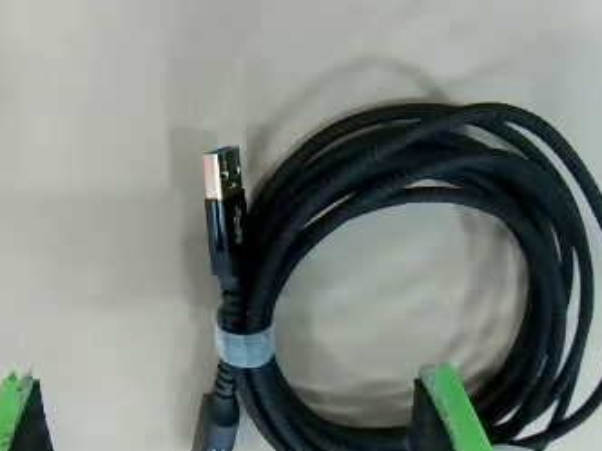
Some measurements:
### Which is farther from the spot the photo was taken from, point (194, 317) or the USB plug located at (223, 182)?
point (194, 317)

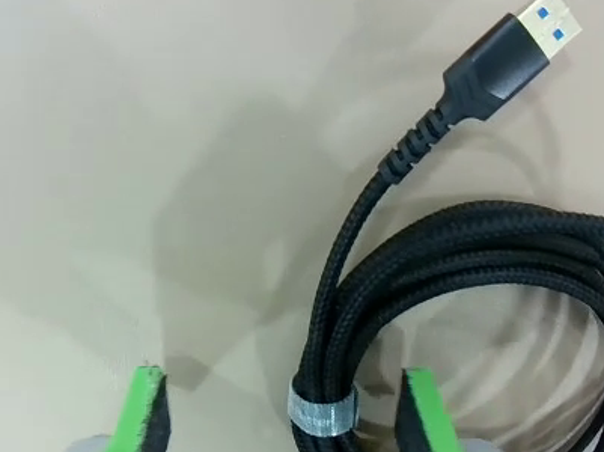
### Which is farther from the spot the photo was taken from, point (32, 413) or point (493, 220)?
point (32, 413)

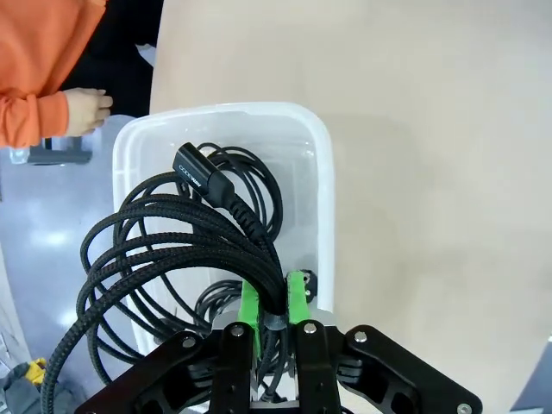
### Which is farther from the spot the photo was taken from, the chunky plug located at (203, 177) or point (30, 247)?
point (30, 247)

